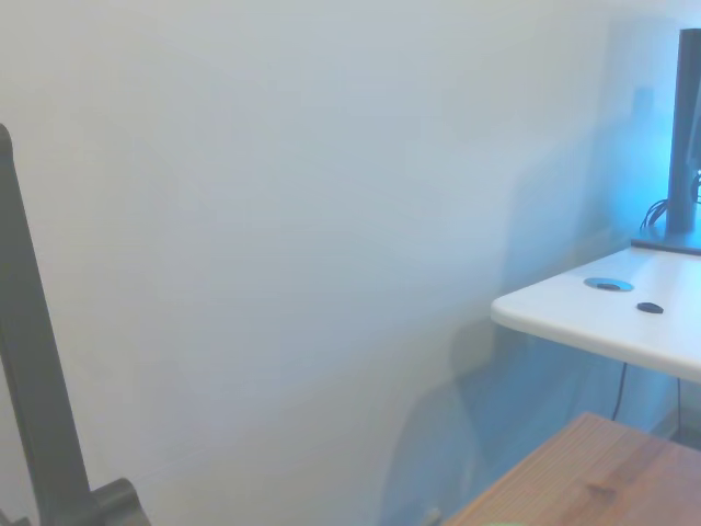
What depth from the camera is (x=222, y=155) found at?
25.42 inches

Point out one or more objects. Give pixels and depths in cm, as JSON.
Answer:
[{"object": "pale wall", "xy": [274, 219], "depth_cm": 70.6}, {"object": "white desk", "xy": [602, 312], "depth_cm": 89.7}]

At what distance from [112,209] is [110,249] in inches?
1.35

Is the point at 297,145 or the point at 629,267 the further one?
the point at 629,267

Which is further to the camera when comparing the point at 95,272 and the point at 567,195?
the point at 567,195

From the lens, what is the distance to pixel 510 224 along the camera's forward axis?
104.2 centimetres

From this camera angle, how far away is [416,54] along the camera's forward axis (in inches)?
31.73

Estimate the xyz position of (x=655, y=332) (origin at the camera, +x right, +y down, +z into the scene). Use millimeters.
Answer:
(377, 81, 835)

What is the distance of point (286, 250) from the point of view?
0.726 m

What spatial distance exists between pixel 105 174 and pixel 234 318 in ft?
0.664

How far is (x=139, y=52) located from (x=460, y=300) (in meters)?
0.588

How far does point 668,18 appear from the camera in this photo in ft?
4.167

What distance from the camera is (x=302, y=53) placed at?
0.687 m

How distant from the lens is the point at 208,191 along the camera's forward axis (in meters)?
0.641

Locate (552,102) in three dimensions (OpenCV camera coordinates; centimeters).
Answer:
(31.4, -25.4, 104.6)

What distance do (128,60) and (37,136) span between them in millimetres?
99

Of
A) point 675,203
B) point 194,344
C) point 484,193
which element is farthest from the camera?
point 675,203

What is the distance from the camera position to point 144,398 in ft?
2.104
